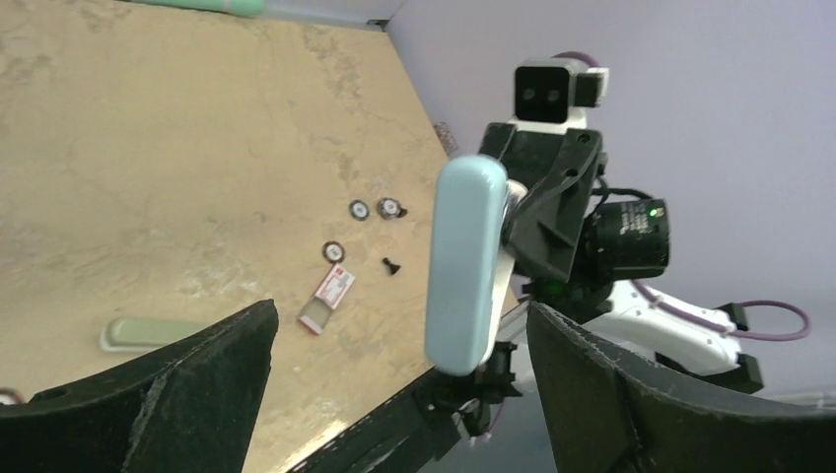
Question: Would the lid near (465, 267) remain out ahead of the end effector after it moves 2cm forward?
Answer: Yes

